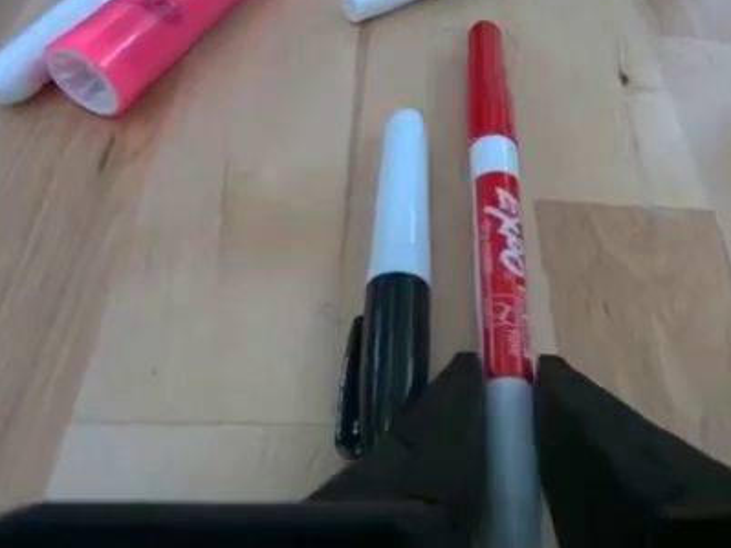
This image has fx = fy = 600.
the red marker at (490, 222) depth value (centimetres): 12.0
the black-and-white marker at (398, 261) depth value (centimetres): 11.4
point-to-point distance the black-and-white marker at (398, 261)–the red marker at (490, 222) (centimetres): 2.2
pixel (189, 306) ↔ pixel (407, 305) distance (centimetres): 4.3
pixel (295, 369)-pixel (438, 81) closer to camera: pixel (295, 369)
